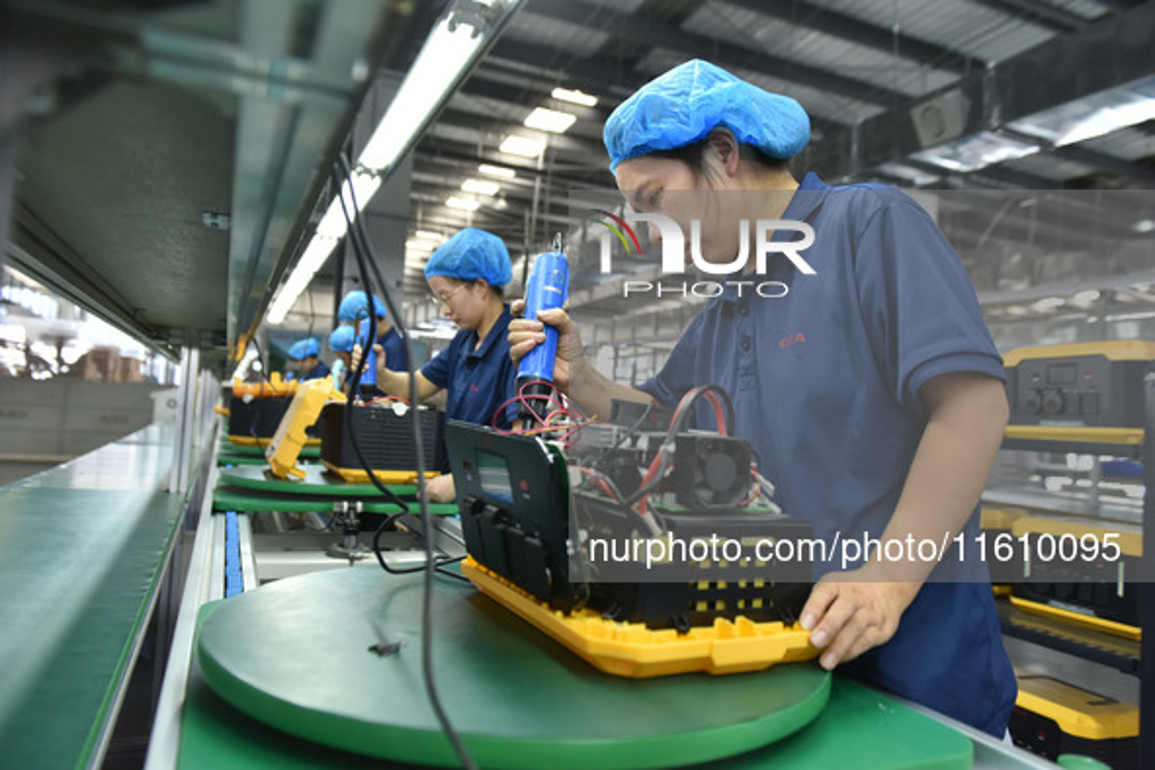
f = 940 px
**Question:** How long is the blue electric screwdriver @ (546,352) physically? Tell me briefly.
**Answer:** Around 0.261 meters long.

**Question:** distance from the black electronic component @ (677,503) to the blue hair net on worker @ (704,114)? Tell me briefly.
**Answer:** 0.582 meters or so.

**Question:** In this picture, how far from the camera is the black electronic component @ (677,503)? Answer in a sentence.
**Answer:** The depth is 0.916 meters.

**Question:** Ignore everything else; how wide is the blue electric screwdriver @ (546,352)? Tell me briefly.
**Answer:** About 0.042 meters.

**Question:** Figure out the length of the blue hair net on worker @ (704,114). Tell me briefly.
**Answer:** Around 0.261 meters long.

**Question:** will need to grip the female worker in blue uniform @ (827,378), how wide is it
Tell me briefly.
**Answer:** About 0.483 meters across.

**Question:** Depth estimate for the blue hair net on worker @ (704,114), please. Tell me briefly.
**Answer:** 1.248 meters, roughly.

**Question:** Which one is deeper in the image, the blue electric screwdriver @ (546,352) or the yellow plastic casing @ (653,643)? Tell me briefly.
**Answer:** The blue electric screwdriver, I'd say.

